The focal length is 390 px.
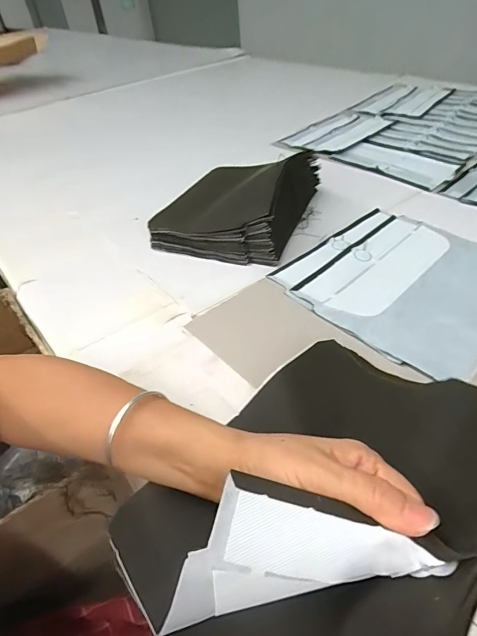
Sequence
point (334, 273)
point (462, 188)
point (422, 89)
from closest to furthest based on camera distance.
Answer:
1. point (334, 273)
2. point (462, 188)
3. point (422, 89)

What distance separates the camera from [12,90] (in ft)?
4.441

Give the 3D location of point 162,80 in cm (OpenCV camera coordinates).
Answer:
(-25.9, -81.0, 132.2)

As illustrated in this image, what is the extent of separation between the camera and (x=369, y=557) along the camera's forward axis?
20.0cm

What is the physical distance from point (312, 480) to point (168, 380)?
0.188 meters

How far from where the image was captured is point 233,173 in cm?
68.5

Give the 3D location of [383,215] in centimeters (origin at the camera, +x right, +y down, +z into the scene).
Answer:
(21.0, -14.8, 56.1)

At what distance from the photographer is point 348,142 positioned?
80.8cm

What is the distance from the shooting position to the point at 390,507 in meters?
0.201

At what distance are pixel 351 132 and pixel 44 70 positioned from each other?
1.260 meters

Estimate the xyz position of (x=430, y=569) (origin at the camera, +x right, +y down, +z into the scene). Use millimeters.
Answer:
(98, 128, 198)

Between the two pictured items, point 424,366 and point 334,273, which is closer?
point 424,366

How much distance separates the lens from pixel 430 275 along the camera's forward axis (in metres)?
0.456

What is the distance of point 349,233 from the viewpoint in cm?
53.8

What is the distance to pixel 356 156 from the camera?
30.45 inches

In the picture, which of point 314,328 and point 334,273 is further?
point 334,273

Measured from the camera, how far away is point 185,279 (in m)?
0.574

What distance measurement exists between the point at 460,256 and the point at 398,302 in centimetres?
11.9

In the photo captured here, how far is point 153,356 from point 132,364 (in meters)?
0.022

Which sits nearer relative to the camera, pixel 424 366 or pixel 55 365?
pixel 55 365

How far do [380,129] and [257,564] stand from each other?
0.897 m

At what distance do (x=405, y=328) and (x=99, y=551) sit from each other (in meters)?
0.425

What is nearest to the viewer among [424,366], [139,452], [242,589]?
[242,589]
